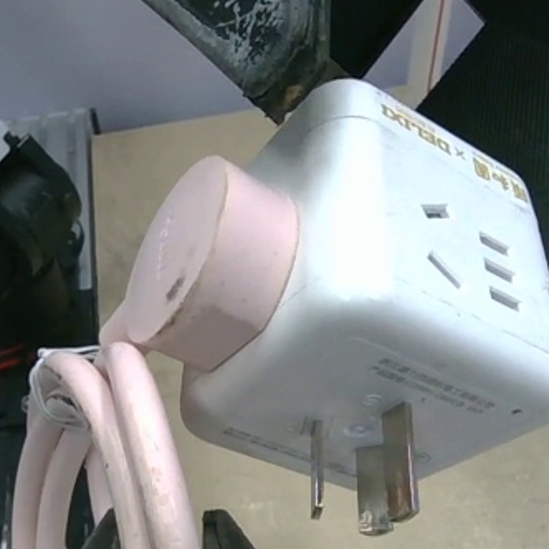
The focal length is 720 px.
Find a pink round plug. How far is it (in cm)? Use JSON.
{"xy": [214, 260], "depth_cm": 11.5}
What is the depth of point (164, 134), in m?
0.711
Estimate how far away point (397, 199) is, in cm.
12.0
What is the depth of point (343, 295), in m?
0.111
